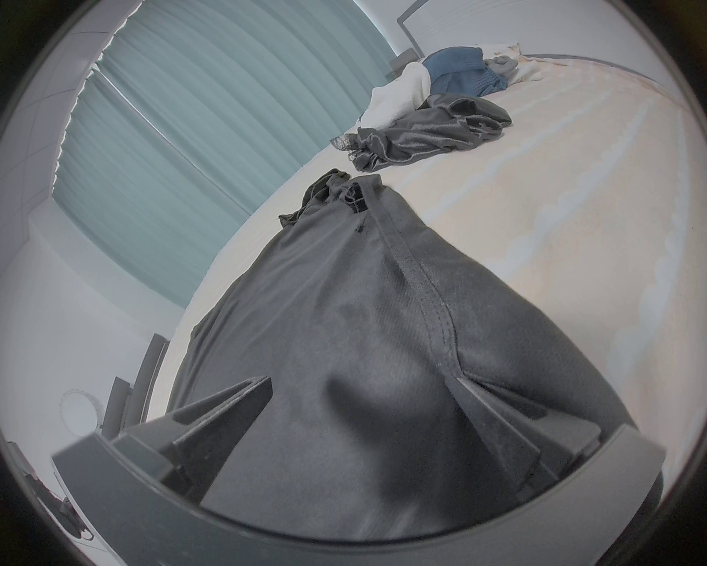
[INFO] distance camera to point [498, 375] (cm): 5.8
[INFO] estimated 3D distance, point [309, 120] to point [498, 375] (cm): 162.8
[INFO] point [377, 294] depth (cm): 12.7
